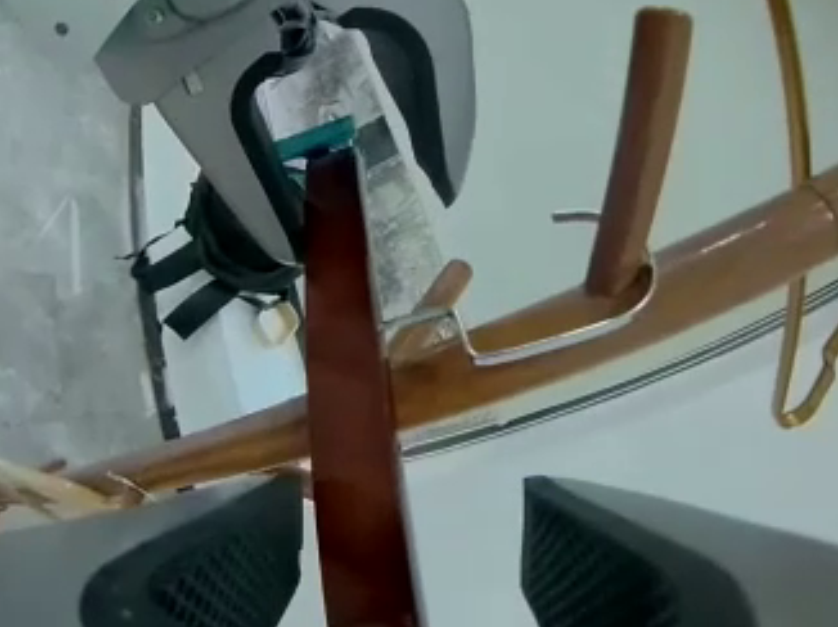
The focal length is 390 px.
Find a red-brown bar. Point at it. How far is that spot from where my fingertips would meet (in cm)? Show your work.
Where the fingertips would meet: at (373, 475), depth ≈ 10.7 cm
Red-brown bar: at (371, 597), depth ≈ 9.3 cm
Forward = object depth − fingertip depth = 9.3 − 10.7 = -1.4 cm
Right of the fingertips ≈ 0.0 cm
Down from the fingertips ≈ 3.3 cm
Straight-line distance = √(forward² + right² + down²) = √((-1.4)² + 0.0² + 3.3²) = 3.6 cm
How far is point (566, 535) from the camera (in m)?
0.067
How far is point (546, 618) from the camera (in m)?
0.071
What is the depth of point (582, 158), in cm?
85.1
